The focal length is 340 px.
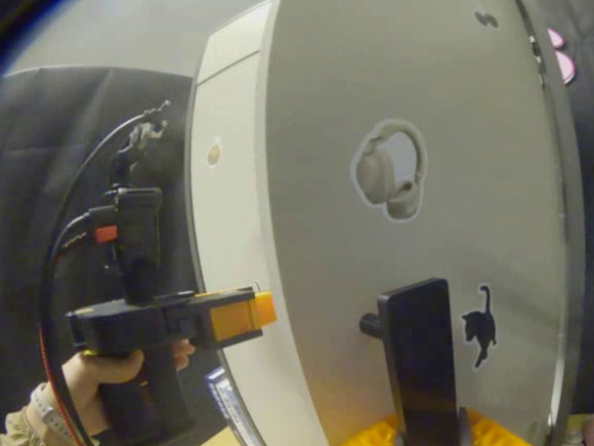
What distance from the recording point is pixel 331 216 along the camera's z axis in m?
0.121

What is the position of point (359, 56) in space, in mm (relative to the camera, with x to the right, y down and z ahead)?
(19, -84, 129)

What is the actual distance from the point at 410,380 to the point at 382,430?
0.105ft

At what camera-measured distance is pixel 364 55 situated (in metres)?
0.130

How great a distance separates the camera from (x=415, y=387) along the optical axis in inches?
3.87

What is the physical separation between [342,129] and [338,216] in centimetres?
3.9

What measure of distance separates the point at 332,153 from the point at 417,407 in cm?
11.3

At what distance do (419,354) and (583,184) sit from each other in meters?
0.736

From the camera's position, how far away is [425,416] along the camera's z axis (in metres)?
0.098

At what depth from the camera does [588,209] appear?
519 millimetres

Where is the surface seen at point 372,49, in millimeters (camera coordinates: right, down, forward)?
(24, -91, 131)

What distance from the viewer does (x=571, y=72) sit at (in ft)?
1.747

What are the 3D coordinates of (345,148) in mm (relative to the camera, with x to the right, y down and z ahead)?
(17, -33, 125)

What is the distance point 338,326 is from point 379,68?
0.410 feet

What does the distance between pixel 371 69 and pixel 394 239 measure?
0.086 metres

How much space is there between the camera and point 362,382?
11.7cm

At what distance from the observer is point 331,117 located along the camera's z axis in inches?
4.86

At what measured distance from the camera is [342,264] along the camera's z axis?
121 mm
